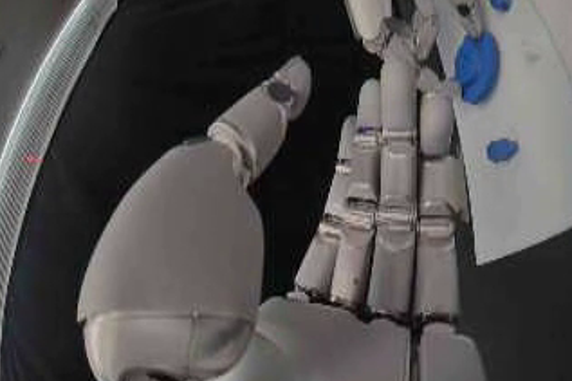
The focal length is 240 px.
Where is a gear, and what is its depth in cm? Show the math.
Position in the image: (475, 65)
Edges: (477, 38), (477, 103)
Size in the image = 103 − 38 = 65 px
Real size ≈ 5.0 cm
Depth = focal length × real size ÷ size in the image = 240 × 5.0 ÷ 65 = 18.5 cm
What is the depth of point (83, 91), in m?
1.17
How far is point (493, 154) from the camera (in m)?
0.15
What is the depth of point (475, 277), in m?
0.20
